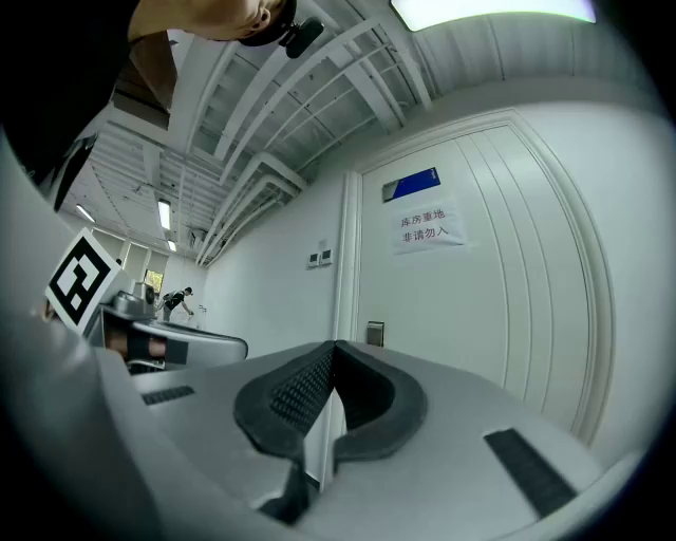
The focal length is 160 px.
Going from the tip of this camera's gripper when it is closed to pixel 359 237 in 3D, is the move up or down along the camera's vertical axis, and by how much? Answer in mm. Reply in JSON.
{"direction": "up", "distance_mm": 201}

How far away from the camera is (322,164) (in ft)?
4.50

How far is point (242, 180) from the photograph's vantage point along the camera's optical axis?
1248 millimetres

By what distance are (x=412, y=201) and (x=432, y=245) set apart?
0.25 metres

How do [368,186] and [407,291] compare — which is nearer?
[407,291]

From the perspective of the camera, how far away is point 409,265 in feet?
2.00

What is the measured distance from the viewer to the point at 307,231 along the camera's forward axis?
3.775ft

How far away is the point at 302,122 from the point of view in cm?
102.7

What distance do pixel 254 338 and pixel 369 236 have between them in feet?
4.29

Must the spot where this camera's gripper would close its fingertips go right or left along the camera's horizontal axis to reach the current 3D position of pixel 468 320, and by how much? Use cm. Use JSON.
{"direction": "right", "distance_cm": 42.9}

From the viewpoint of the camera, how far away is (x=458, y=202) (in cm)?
53.0

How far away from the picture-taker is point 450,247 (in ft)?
1.70

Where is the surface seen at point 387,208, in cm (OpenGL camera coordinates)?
(24.6, 28.5, -75.5)

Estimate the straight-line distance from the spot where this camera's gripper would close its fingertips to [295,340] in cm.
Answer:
93.5

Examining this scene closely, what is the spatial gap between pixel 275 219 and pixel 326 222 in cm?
94.3

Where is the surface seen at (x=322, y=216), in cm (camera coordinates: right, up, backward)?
(-10.8, 34.6, -108.8)

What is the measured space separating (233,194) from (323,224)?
119.4 centimetres

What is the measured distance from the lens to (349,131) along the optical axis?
1074 mm

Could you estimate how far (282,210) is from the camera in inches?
63.60

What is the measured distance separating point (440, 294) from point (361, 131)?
141.1cm

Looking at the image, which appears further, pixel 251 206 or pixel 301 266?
pixel 251 206

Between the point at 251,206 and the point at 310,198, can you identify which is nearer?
the point at 310,198

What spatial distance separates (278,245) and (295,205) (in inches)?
16.42

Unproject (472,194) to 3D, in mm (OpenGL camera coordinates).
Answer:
(539, 283, -496)

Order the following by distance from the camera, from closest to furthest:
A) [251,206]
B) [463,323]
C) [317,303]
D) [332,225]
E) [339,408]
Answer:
[463,323] → [339,408] → [317,303] → [332,225] → [251,206]

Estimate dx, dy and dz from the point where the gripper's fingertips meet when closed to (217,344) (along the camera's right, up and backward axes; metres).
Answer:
(-0.095, -0.014, -0.001)

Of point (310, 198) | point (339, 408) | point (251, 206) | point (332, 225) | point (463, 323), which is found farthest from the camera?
point (251, 206)
